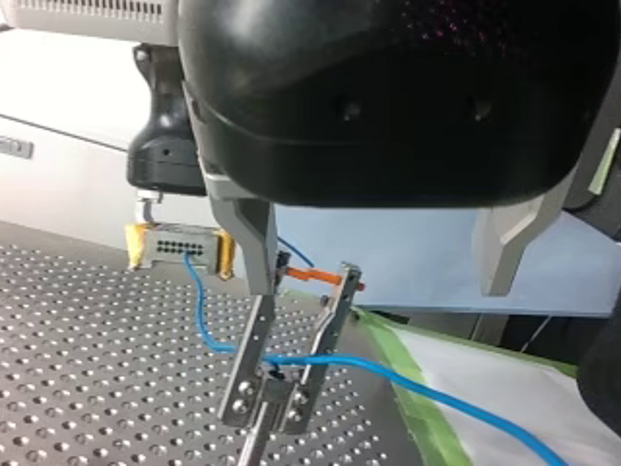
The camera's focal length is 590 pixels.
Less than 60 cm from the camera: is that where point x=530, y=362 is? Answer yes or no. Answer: No
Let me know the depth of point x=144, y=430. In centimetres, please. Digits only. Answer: 35.1
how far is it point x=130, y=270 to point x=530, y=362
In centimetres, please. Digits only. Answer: 48.8
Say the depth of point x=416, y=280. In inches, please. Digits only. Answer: 30.4
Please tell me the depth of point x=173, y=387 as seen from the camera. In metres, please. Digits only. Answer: 0.405
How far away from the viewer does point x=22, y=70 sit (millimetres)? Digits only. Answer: 982
